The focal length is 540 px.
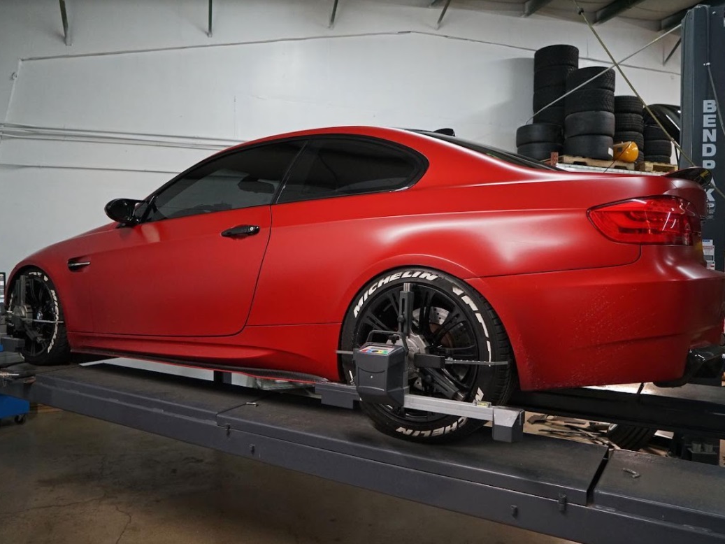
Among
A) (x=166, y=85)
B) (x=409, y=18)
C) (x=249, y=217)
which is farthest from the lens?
(x=409, y=18)

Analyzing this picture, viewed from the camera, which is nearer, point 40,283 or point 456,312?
point 456,312

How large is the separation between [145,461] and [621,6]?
7682 millimetres

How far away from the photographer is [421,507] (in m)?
3.16

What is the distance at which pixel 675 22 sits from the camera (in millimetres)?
7595

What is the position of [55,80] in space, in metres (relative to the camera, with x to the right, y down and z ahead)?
(-2.89, -1.80, 5.12)

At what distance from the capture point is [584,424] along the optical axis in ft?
15.5

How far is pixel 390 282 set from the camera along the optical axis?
172cm

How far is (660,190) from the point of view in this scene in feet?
4.88

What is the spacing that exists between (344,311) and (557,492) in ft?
2.76

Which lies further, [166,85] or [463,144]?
[166,85]

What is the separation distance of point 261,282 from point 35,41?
4.57 metres

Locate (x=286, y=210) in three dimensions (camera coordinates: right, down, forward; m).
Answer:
(-0.29, -0.23, 2.05)

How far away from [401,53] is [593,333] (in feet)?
18.4

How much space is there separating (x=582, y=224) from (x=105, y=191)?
499 centimetres

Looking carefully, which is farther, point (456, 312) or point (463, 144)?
point (463, 144)

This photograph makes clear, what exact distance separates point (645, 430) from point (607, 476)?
1.96 meters

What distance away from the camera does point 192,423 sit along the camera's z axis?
201cm

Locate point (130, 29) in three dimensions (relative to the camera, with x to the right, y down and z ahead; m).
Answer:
(-2.29, -2.39, 5.37)

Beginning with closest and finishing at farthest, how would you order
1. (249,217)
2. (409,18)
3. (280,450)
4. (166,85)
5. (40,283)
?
(280,450) < (249,217) < (40,283) < (166,85) < (409,18)

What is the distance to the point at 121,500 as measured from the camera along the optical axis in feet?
10.4

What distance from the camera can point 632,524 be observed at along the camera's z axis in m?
1.27

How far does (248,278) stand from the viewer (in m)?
2.09
